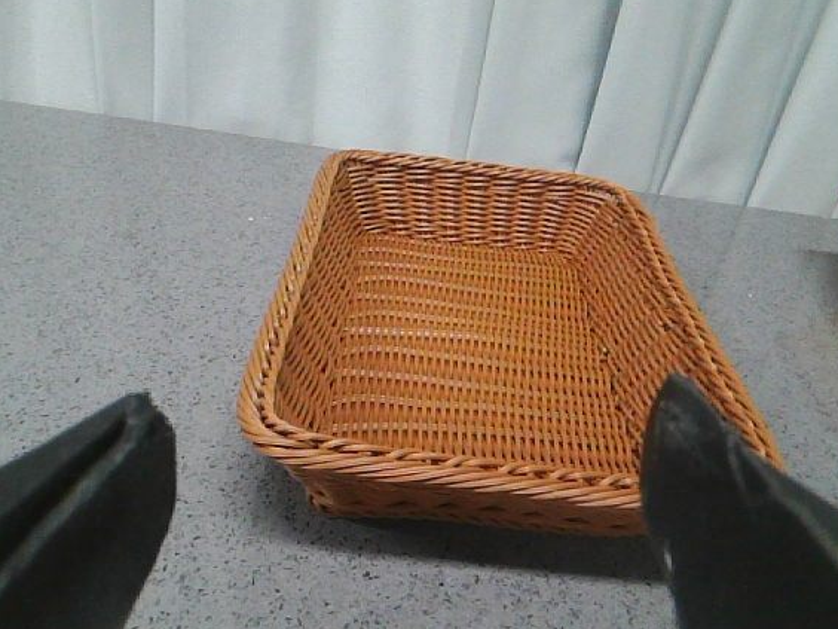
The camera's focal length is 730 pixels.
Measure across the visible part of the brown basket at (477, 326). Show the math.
Physical size ≈ 24.3 cm
Edge pixels: (263, 326), (727, 361)
Size in the image = √((727 − 263)² + (361 − 326)²) = 465 px
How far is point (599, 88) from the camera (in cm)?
70.6
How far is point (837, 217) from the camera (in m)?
0.788
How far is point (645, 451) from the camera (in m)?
0.105
